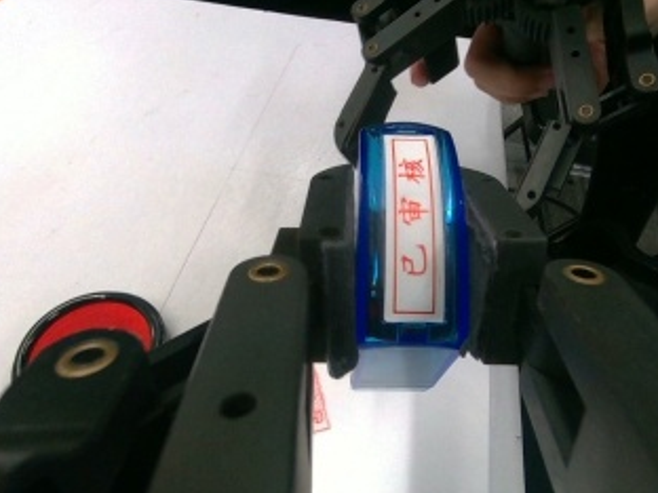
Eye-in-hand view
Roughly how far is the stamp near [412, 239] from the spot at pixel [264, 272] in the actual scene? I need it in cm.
Roughly 3.3 centimeters.
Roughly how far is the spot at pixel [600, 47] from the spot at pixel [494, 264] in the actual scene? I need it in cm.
Roughly 15.1 centimeters.
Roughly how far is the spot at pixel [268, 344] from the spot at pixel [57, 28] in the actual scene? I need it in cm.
Roughly 51.1 centimeters.
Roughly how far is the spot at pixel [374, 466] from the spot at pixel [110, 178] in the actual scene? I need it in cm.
Roughly 25.7 centimeters.
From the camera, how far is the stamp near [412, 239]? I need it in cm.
Its depth is about 9.6 centimeters.
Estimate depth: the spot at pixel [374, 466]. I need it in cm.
Close to 21.0 centimeters.
